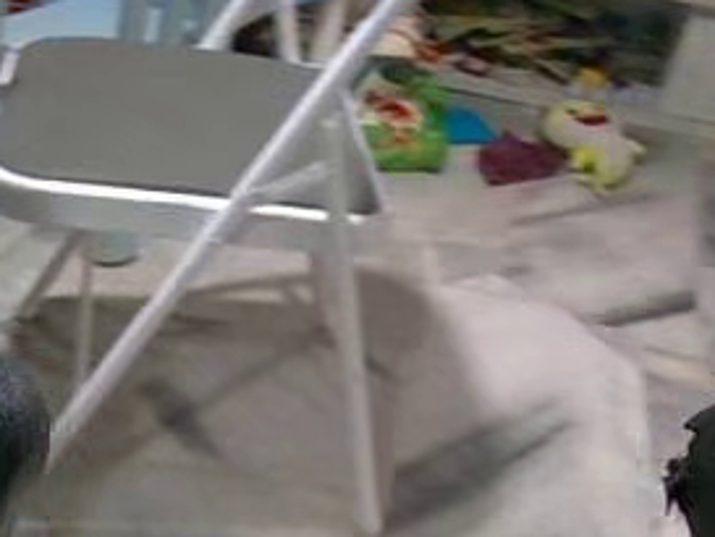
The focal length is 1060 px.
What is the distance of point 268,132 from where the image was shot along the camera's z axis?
41.74 inches

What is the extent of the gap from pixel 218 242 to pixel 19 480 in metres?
0.84

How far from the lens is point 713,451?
99 mm

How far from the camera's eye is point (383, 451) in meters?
1.30

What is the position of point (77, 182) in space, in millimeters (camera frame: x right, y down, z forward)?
(-246, -75, 917)

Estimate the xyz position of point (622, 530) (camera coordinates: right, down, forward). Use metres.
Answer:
(0.311, 0.311, 1.249)

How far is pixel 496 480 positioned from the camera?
1286mm

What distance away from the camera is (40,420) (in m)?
0.10

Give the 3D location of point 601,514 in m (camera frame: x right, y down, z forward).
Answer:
(0.290, 0.296, 1.265)

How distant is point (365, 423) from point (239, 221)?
281mm

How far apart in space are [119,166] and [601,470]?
734 mm

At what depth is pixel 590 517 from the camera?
4.125ft

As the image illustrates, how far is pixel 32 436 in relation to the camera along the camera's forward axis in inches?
3.92

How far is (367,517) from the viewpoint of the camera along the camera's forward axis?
115.5cm

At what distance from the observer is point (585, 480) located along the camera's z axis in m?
1.31
